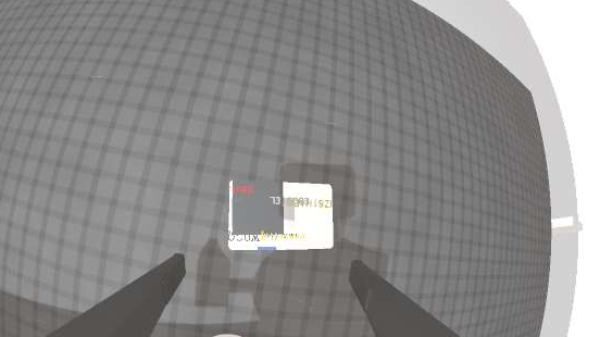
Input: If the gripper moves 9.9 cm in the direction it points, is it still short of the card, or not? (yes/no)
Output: no
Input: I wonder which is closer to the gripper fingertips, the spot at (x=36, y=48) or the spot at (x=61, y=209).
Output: the spot at (x=61, y=209)
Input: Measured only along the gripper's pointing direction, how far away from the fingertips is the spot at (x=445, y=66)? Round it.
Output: 21 cm
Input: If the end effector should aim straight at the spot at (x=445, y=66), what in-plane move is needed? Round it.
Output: right 25 cm and up 18 cm
